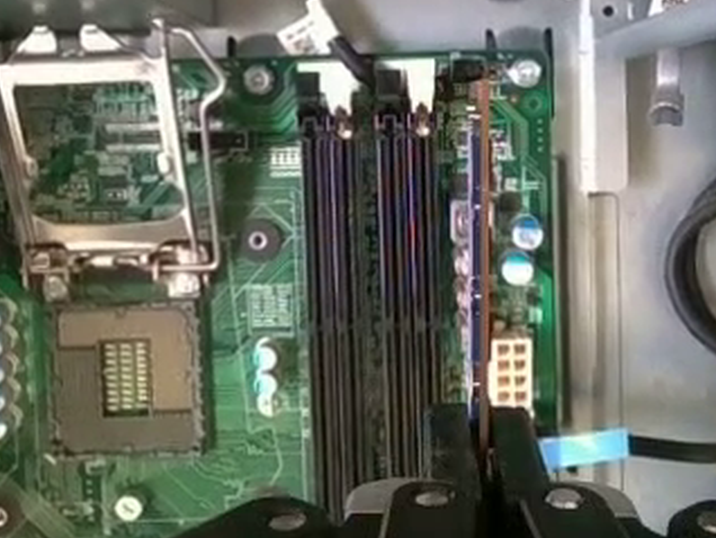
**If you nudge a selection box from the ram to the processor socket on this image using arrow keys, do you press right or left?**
left

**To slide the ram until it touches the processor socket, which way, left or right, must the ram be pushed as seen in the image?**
left

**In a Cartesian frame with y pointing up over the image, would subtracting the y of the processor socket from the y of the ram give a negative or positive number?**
positive

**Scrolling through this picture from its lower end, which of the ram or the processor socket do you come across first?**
the processor socket

